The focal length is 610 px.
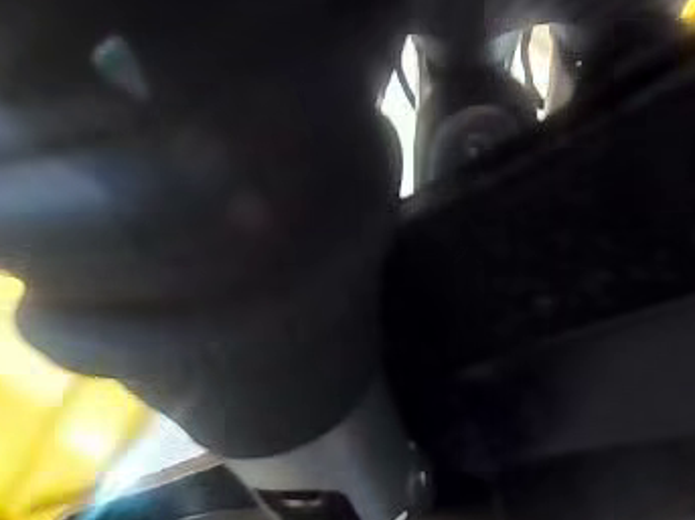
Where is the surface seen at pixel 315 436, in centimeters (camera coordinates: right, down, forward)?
(-0.4, 2.1, 7.0)

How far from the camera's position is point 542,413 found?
0.257 ft

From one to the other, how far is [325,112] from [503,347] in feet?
0.12

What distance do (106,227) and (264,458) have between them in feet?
0.10

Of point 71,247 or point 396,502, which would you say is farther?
point 396,502

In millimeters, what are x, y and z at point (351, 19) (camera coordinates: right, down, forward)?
(0, -19, 50)

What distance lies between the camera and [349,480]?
71 millimetres

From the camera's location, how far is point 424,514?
99 mm

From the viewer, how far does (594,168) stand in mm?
62

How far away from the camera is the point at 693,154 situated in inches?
2.32

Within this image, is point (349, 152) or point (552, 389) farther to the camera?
point (552, 389)

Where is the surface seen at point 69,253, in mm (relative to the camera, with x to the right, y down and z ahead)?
(-22, 0, 51)

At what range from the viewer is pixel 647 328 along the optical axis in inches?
2.66

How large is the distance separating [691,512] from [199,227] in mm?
71

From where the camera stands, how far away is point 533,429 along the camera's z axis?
80mm

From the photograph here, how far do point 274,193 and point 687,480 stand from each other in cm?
6.6

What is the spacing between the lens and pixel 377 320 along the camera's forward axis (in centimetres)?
6.6

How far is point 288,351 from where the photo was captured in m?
0.06

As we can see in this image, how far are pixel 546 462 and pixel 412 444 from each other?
0.02 metres

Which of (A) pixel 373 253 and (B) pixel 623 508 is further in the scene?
(B) pixel 623 508
